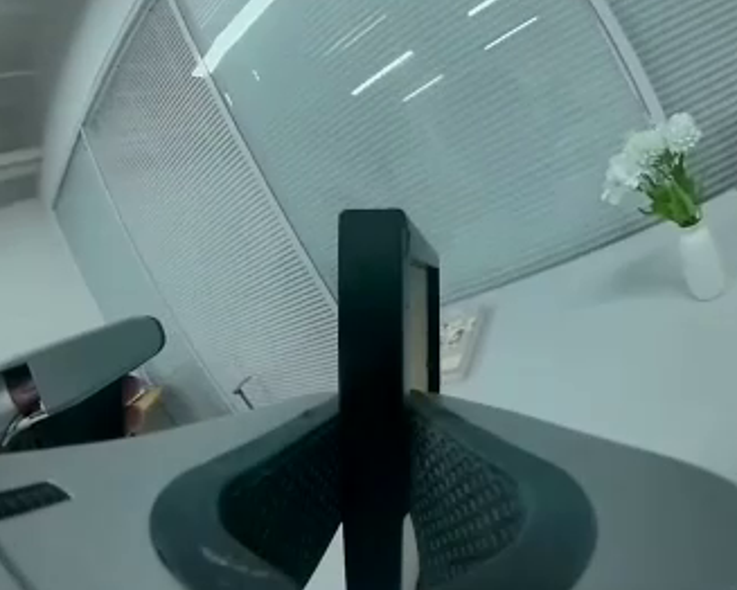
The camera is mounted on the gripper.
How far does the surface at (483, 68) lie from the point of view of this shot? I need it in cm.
Somewhere near 66.5 cm.
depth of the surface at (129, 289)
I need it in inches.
It's roughly 72.1 in from the lens.
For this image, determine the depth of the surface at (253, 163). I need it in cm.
Maybe 105.3 cm.
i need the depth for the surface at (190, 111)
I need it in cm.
Roughly 107.5 cm from the viewpoint.
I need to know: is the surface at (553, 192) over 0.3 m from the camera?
yep
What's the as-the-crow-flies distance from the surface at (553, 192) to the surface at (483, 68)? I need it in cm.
roughly 34.8 cm
